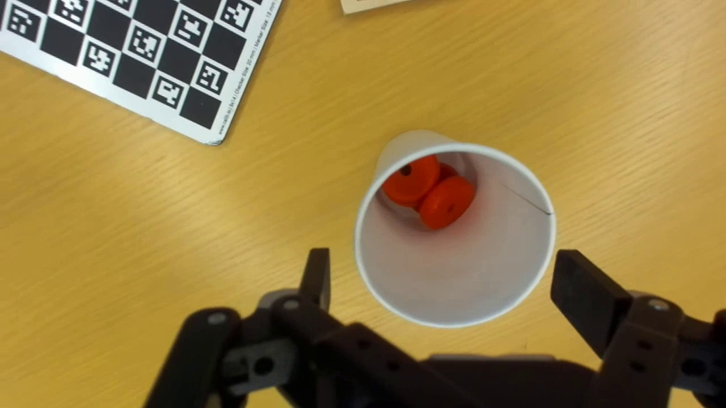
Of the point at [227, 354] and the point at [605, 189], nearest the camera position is the point at [227, 354].
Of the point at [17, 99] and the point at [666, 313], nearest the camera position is the point at [666, 313].
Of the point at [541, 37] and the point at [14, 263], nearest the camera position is the point at [541, 37].
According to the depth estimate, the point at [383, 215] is 10.7 inches from the camera.
